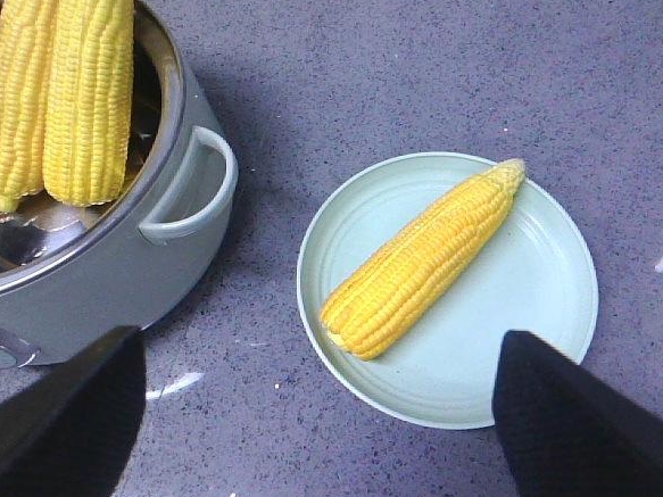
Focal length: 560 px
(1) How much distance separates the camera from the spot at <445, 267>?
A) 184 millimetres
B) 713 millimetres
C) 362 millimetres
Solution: C)
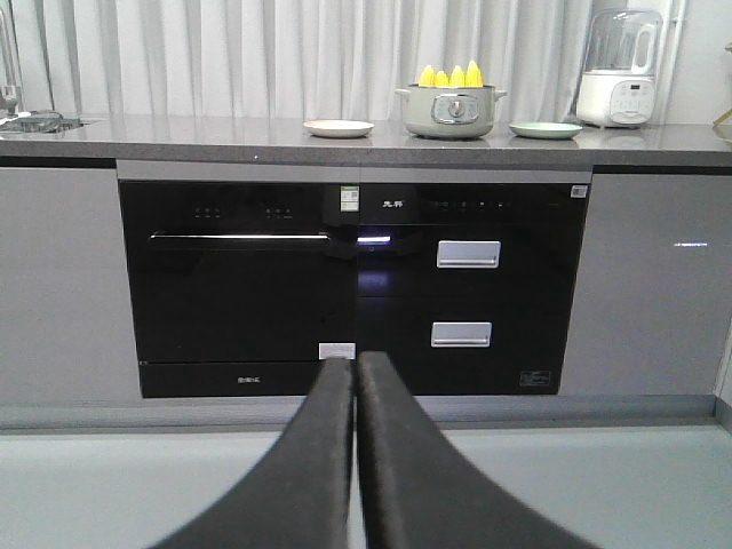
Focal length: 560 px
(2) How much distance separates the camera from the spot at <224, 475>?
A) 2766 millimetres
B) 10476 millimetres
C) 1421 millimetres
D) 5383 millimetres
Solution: C)
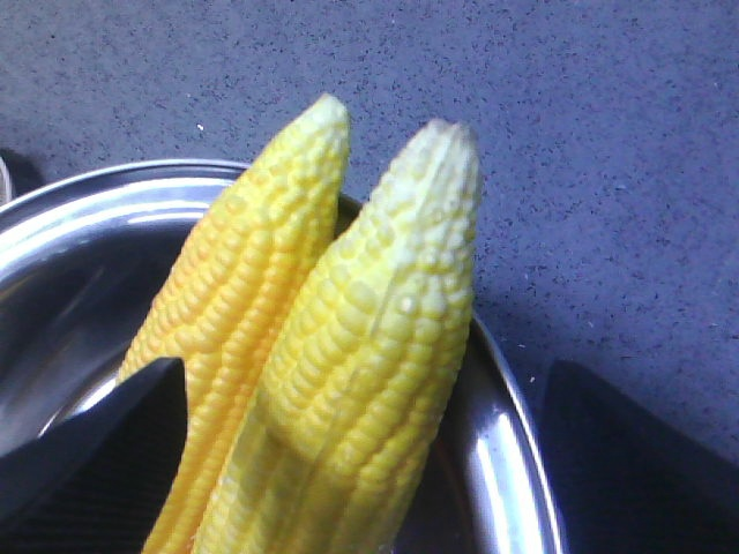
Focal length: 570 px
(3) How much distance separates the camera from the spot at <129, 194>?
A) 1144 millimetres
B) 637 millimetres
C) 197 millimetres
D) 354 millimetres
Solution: C)
